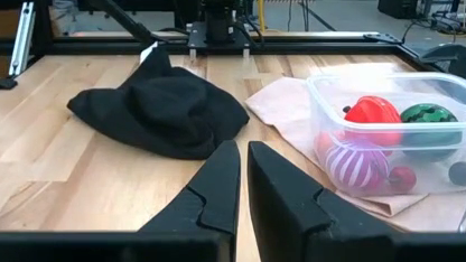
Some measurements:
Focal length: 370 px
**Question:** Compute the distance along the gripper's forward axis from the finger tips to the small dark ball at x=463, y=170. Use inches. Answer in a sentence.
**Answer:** Along the tool axis, the small dark ball at x=463, y=170 sits beyond the tool tip by 7.0 in.

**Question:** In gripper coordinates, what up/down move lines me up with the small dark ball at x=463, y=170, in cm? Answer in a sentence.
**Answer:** The gripper's vertical error to the small dark ball at x=463, y=170, expressed in its own frame, is 11.7 cm down.

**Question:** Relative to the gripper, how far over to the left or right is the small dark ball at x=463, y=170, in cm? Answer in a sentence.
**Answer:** The left-right offset of the small dark ball at x=463, y=170 with respect to the end effector is 20.7 cm to the right.

